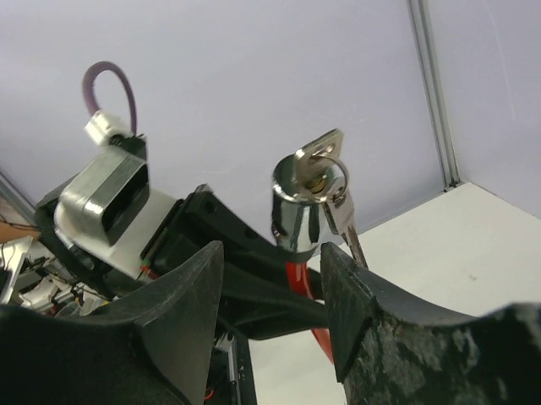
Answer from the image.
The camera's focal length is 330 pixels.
Q1. From the camera's point of view, is pixel (14, 107) or pixel (388, 339) farther away?
[a] pixel (388, 339)
[b] pixel (14, 107)
A1. b

Q2. How far off is pixel (324, 100) from whoever took this picture?
[a] 800mm
[b] 435mm
A2. a

Q3. Say which is nearer to the lens: pixel (524, 116) or pixel (137, 259).
[a] pixel (137, 259)
[b] pixel (524, 116)
A3. a

